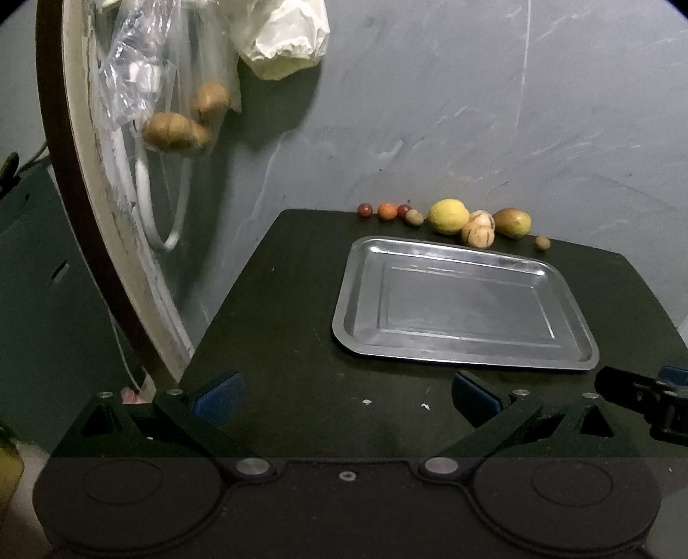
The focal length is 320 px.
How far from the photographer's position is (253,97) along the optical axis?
0.425 m

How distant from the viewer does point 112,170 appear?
439mm

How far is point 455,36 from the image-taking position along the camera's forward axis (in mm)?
314

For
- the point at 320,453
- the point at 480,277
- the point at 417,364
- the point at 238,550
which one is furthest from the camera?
the point at 480,277

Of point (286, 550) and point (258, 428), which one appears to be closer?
point (286, 550)

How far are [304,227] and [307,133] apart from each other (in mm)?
158

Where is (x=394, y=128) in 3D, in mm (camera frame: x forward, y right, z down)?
(429, 66, -248)

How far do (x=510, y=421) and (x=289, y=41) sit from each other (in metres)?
0.439

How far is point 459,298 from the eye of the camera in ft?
1.317

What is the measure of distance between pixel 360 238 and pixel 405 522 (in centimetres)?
43.4

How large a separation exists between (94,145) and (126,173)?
0.310 ft

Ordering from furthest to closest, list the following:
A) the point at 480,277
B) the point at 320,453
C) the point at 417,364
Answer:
the point at 480,277 → the point at 417,364 → the point at 320,453

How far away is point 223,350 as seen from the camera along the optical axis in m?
0.332

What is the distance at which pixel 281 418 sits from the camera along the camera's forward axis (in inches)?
10.89

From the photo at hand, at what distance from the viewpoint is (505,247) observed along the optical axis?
0.479m

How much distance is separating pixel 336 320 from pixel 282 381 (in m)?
0.094

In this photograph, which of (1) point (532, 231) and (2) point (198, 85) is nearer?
(2) point (198, 85)

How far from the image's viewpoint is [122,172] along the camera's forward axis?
46.0cm

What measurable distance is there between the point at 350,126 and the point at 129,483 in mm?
495

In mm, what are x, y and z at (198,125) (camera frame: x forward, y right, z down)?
(349, -203, -227)

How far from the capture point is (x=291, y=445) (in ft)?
0.843

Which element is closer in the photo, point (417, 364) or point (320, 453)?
point (320, 453)

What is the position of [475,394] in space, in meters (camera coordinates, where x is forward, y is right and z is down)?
(0.113, 0.049, 0.038)
